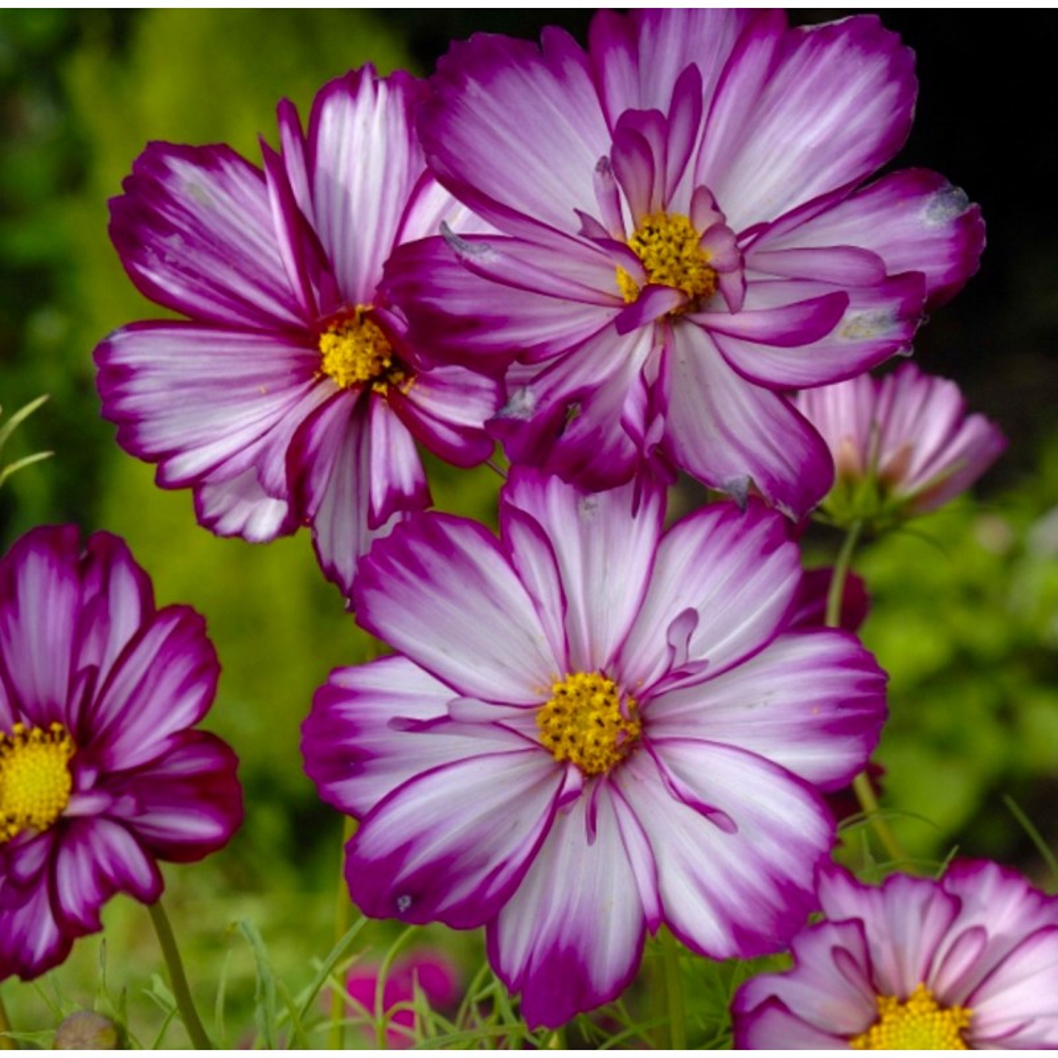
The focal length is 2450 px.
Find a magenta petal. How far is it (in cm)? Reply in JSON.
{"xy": [570, 919], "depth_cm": 30.6}
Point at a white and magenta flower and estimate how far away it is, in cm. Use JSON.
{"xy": [683, 237], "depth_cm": 31.3}
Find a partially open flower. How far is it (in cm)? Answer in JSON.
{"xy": [897, 443], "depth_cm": 41.0}
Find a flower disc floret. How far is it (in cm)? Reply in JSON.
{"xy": [914, 1025], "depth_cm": 32.0}
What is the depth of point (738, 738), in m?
0.311
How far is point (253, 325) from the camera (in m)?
0.336
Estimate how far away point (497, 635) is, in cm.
31.8
